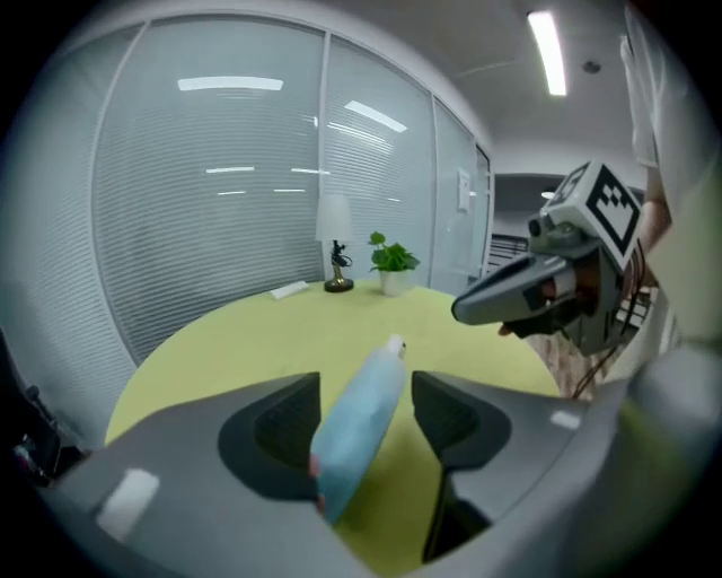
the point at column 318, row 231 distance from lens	61.9 centimetres.
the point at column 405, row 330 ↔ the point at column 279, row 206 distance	74.4 centimetres.
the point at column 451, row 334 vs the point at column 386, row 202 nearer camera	The point at column 451, row 334.
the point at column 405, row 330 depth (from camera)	40.8 centimetres.
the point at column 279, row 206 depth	68.8 centimetres.
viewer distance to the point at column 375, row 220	103.9 centimetres.
